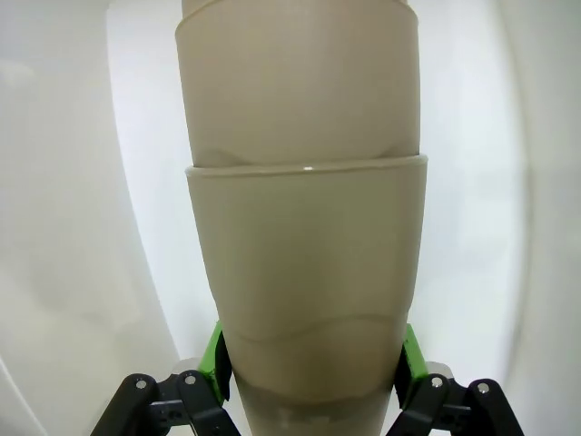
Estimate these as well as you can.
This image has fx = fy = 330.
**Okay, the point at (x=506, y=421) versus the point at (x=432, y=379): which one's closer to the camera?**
The point at (x=506, y=421).

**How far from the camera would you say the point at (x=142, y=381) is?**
About 8.6cm.

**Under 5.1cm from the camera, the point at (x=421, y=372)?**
Nope

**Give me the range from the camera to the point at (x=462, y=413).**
Around 7.8cm.

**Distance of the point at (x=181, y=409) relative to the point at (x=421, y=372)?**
It's about 7.7cm.

